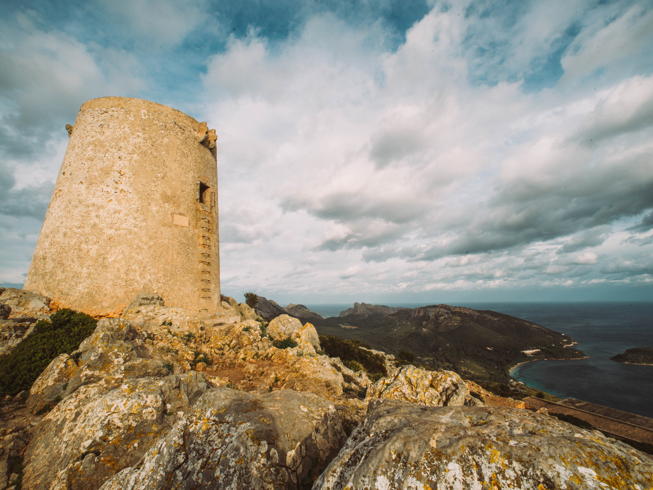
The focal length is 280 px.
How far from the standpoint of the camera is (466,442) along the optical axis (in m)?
2.91

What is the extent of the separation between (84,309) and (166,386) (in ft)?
24.5

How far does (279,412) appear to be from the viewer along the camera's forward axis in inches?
186

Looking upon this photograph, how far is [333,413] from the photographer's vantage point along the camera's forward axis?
5387mm

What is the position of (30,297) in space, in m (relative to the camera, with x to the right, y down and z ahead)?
(-11.00, 1.96, 10.60)

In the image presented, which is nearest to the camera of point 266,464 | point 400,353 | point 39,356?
point 266,464

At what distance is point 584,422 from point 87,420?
39474mm

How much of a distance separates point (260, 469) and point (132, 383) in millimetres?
4154

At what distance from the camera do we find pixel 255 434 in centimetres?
407

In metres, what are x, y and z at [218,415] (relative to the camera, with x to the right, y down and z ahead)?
(-1.73, 2.77, 4.51)

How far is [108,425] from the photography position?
5.38 metres

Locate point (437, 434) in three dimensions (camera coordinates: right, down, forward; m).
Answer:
(1.29, 2.18, 3.13)

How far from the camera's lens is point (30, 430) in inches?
239

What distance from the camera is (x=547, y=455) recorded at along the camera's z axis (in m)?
2.57

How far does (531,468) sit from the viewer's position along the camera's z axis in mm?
2499

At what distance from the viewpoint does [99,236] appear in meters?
11.5

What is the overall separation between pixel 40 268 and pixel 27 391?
6174mm

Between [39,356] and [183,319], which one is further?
[183,319]

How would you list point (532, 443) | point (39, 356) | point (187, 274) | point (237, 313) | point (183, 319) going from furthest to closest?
point (237, 313), point (187, 274), point (183, 319), point (39, 356), point (532, 443)

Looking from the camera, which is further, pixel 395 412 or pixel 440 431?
pixel 395 412

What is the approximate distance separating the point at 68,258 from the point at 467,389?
14997mm

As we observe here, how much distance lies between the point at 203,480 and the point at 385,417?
8.29ft

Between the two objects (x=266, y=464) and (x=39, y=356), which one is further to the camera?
(x=39, y=356)
